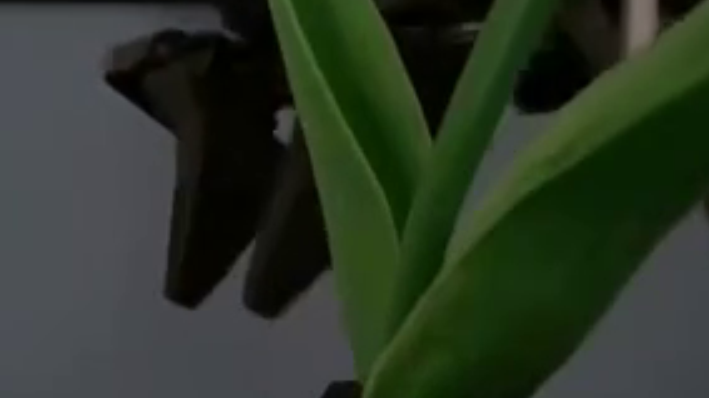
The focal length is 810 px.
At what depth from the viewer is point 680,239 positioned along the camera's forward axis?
1.901 ft

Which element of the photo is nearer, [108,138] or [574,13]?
[574,13]

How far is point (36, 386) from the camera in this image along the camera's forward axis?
0.446m

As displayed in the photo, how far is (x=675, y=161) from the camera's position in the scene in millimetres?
68

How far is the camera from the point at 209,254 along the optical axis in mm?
255

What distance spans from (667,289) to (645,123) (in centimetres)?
51.4

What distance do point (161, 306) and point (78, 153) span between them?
0.164 m

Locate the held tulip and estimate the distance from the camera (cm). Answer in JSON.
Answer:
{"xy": [564, 259], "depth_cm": 7.2}

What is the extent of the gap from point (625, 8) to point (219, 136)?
58.3cm

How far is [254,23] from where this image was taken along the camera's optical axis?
270 millimetres

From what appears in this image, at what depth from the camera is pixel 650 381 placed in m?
0.485

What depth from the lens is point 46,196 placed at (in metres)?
0.562

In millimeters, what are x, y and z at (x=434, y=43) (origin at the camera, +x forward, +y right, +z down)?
(229, 22, -42)

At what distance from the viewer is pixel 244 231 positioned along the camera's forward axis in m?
0.266

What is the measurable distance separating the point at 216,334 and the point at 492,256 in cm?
42.9

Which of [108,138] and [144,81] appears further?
[108,138]

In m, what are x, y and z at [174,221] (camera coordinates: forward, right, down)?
(0.254, -0.057, 0.007)

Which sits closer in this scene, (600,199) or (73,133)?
(600,199)
